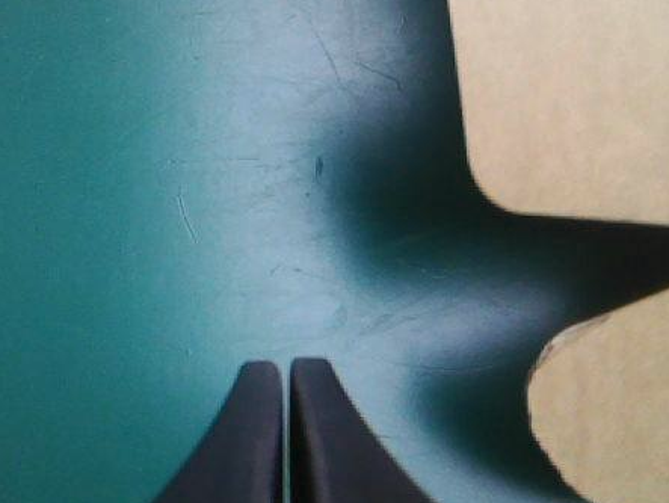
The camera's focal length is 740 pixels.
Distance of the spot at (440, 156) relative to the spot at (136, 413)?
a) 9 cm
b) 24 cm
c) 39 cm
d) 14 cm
d
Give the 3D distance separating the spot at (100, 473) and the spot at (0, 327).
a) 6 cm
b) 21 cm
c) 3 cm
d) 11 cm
a
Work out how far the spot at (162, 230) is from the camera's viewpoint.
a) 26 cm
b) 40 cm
a
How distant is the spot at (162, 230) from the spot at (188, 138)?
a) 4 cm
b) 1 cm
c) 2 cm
a
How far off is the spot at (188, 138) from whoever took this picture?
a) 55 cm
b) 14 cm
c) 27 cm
c
